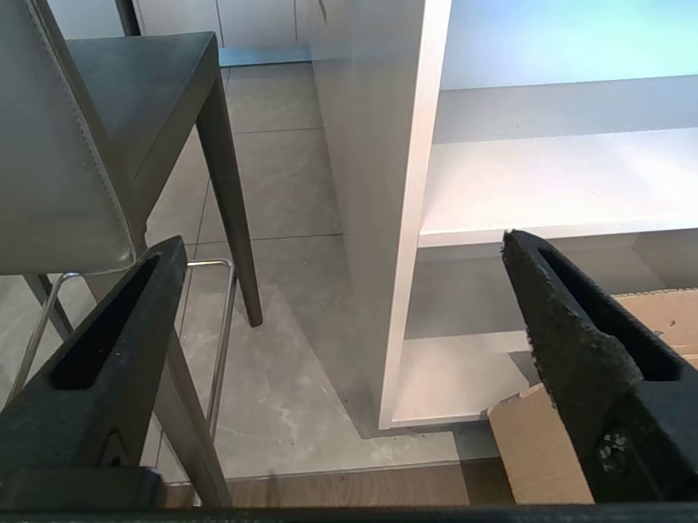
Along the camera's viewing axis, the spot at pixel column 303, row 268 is 41.3 inches out.
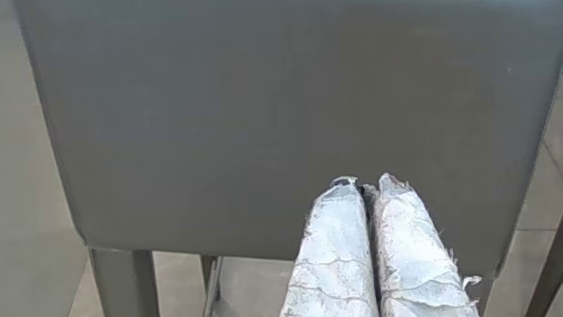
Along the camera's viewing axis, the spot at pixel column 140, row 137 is 18.2 inches out.
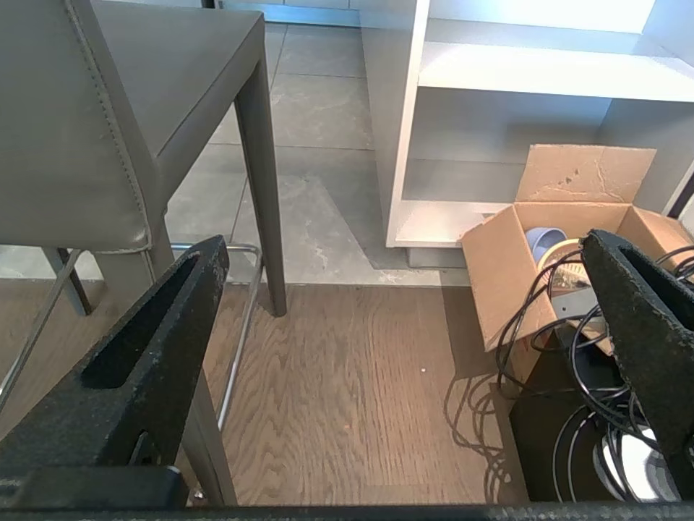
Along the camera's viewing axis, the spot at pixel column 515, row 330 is 26.9 inches out.
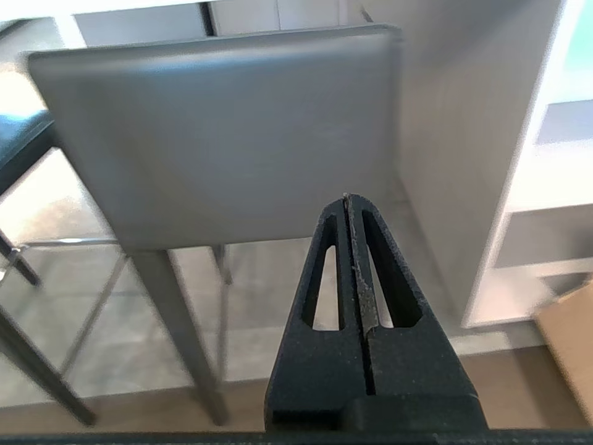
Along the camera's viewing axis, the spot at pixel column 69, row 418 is 35.9 inches out.
